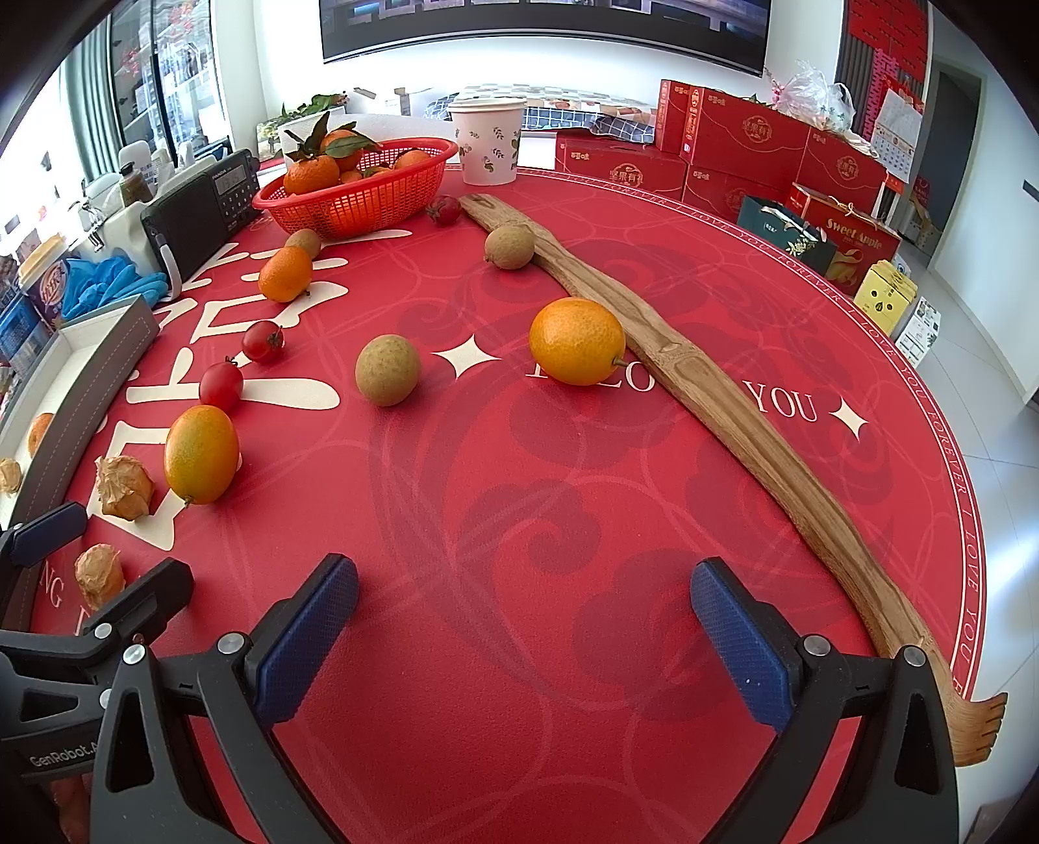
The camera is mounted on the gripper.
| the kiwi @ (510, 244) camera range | 19.8 centimeters |
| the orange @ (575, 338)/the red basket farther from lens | the red basket |
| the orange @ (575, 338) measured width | 3.6 centimeters |
